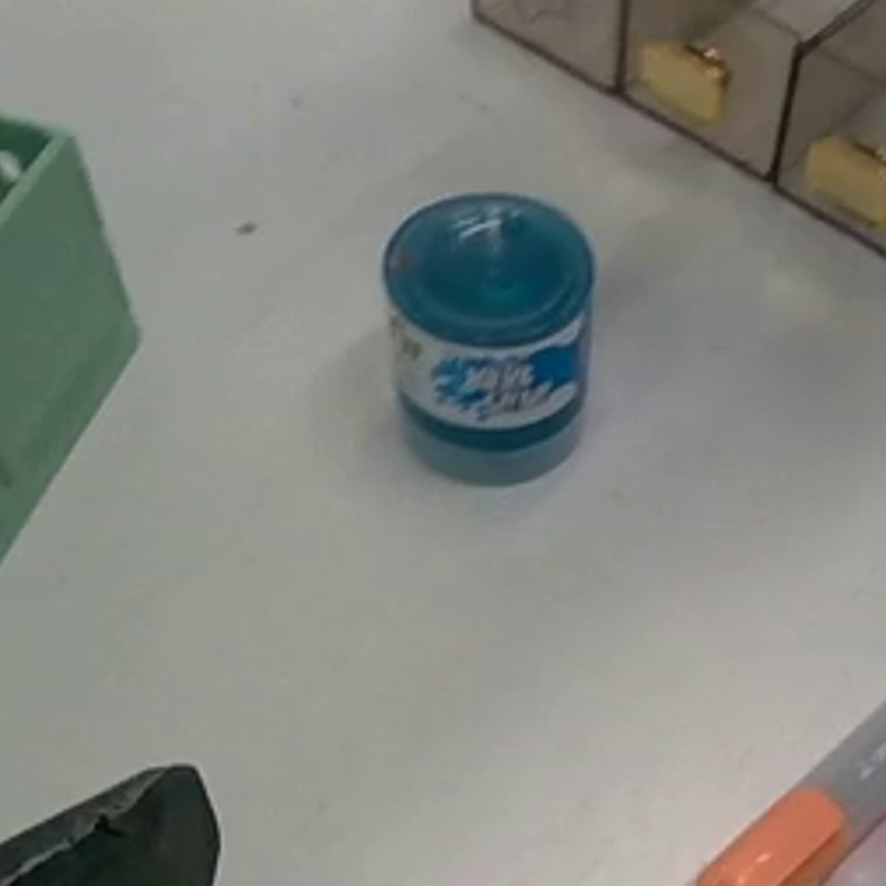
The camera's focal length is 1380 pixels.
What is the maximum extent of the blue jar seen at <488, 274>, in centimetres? Maybe 8.9 cm.
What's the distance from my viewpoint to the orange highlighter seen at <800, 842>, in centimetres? The camera is 38.2 cm from the orange highlighter seen at <800, 842>.
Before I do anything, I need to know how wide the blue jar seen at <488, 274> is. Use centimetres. It measures about 5.8 cm.
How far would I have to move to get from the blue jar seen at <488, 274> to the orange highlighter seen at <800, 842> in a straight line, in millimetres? 192 mm
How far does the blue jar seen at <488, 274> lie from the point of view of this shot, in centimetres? The camera is 41.4 cm from the blue jar seen at <488, 274>.
